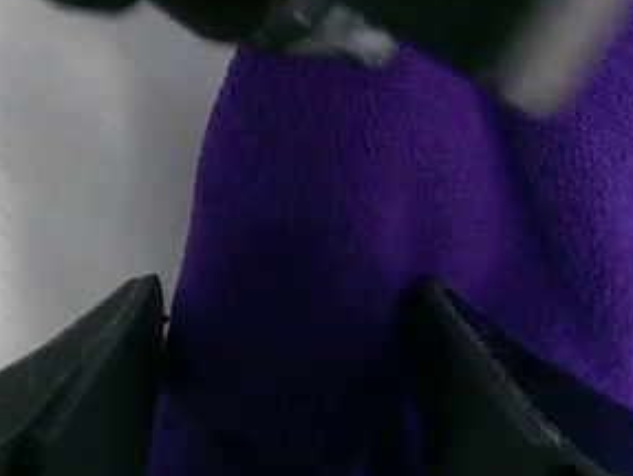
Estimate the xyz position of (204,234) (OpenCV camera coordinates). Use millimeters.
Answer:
(-17, -1, 132)

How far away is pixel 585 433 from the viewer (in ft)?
0.276

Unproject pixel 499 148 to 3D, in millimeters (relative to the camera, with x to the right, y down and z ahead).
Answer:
(28, -14, 134)

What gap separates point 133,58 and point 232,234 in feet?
0.171

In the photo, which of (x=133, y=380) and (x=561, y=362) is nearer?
(x=133, y=380)

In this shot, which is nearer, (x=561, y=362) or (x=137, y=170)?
(x=561, y=362)

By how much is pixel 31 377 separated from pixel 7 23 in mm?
84

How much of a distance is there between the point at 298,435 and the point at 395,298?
2.6cm

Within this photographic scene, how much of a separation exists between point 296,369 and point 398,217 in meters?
0.028

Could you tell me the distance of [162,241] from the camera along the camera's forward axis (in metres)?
0.173

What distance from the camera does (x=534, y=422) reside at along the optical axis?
86 millimetres

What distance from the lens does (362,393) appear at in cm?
13.5

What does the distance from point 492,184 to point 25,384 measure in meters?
0.076

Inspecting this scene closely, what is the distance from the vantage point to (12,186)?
0.539 feet

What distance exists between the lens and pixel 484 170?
135mm

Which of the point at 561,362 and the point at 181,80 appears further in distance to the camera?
the point at 181,80

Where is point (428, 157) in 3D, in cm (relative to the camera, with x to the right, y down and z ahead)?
(1.7, -1.2, 13.0)

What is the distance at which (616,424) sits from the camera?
86 millimetres

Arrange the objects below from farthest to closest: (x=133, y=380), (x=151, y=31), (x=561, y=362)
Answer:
(x=151, y=31)
(x=561, y=362)
(x=133, y=380)

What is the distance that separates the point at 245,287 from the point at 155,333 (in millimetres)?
18

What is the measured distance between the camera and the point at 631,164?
13.2 cm

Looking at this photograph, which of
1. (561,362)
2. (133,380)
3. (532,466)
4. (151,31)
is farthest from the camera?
(151,31)

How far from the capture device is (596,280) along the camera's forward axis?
0.136 metres
